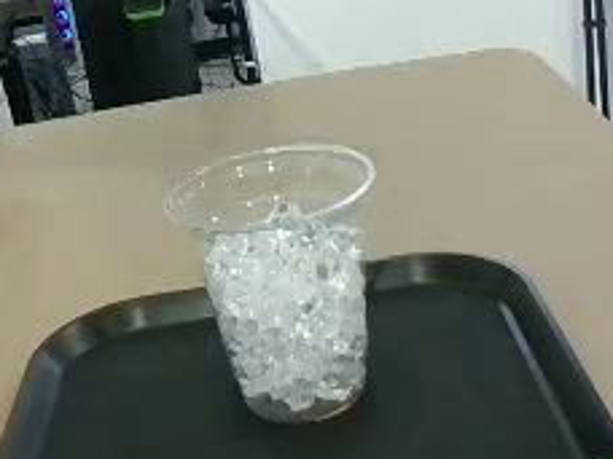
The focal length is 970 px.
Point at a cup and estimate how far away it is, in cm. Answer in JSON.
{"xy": [286, 280], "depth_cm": 39.6}
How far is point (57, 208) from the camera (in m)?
0.74
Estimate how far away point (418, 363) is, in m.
0.46
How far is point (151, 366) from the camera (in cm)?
50.0
